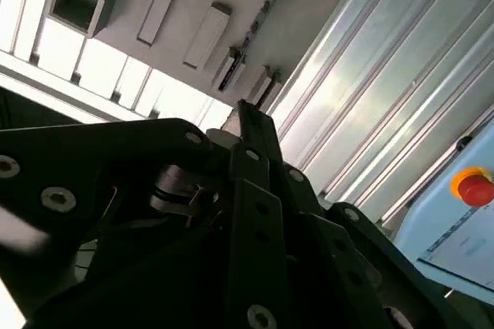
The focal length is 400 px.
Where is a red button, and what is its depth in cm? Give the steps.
Pixel: (476, 189)
Edges: (465, 179), (489, 203)
Size in the image = √((489 - 465)² + (203 - 179)²) = 34 px
Real size ≈ 3.0 cm
Distance = focal length · real size / size in the image = 400 · 3.0 / 34 = 35.3 cm
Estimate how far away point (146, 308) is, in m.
0.068
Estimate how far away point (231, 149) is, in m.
0.125
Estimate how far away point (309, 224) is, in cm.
10.4
